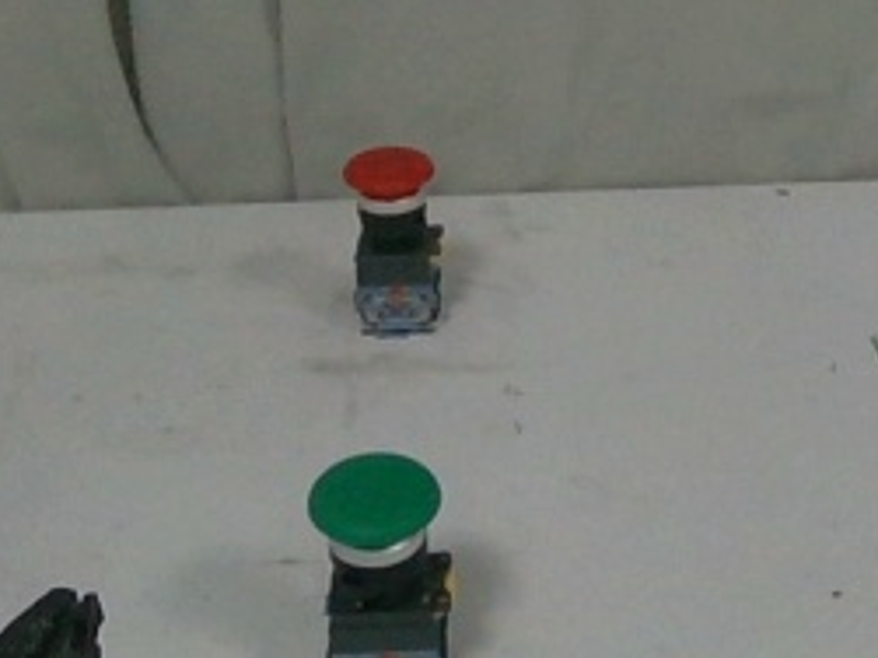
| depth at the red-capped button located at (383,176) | 23 inches |
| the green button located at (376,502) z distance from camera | 16 inches |
